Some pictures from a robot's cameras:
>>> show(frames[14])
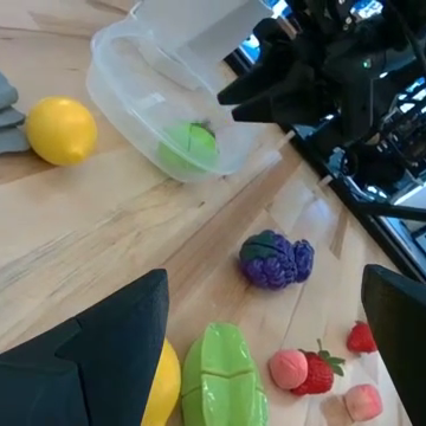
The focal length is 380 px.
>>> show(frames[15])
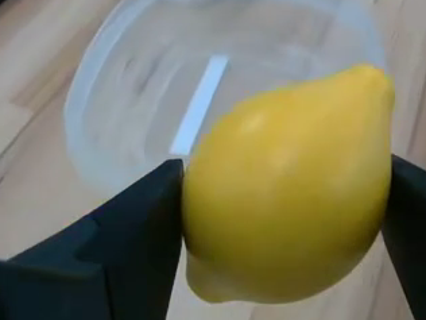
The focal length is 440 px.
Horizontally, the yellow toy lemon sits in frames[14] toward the left.
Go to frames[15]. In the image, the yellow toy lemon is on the right.
